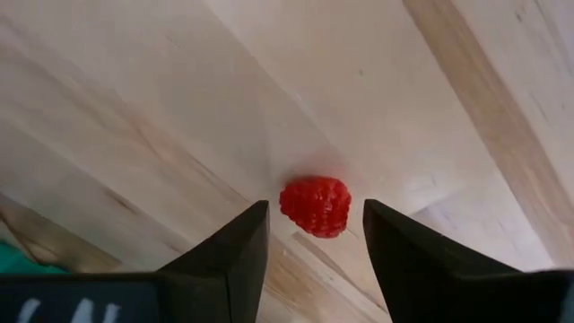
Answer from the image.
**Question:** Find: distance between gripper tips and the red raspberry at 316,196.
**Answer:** The fingertips are 0.6 centimetres from the red raspberry at 316,196.

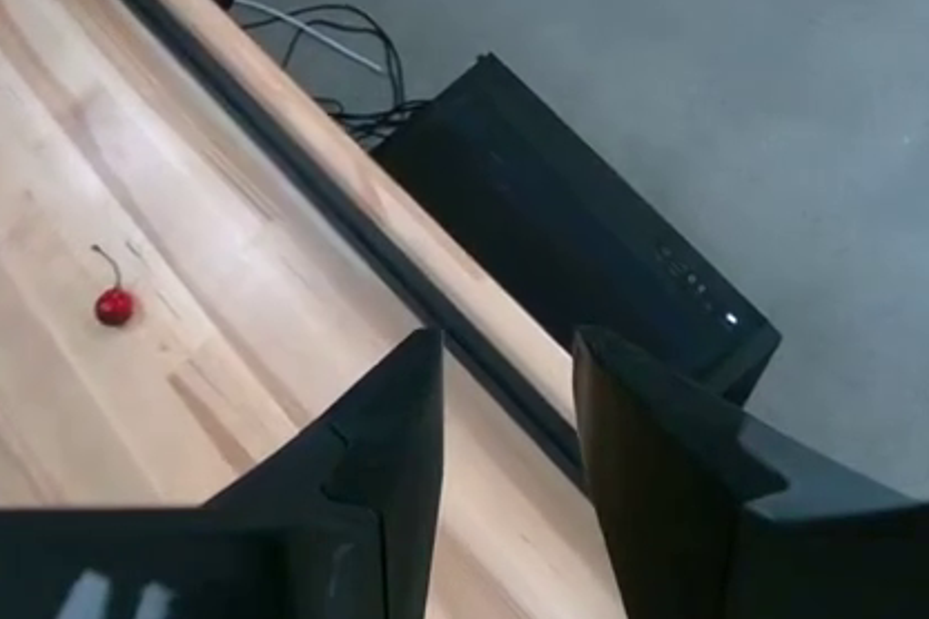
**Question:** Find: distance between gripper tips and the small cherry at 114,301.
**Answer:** The fingertips are 41.6 centimetres from the small cherry at 114,301.

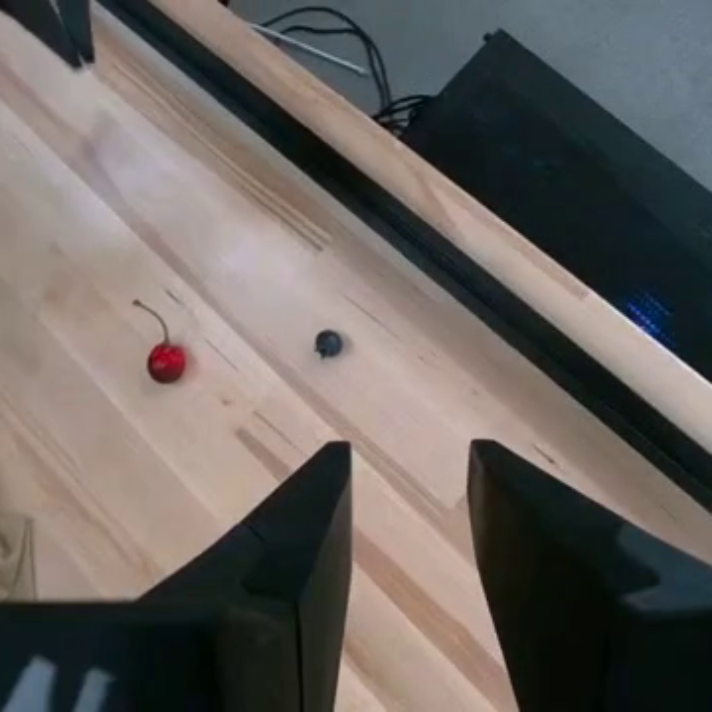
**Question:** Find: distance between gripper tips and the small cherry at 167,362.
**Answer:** The fingertips are 29.4 centimetres from the small cherry at 167,362.

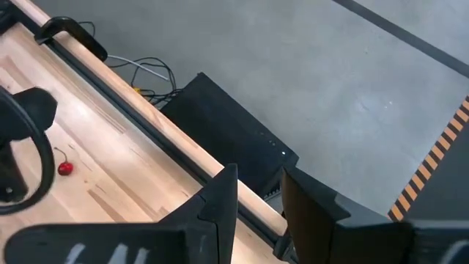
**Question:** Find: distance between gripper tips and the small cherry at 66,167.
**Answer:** The fingertips are 44.1 centimetres from the small cherry at 66,167.

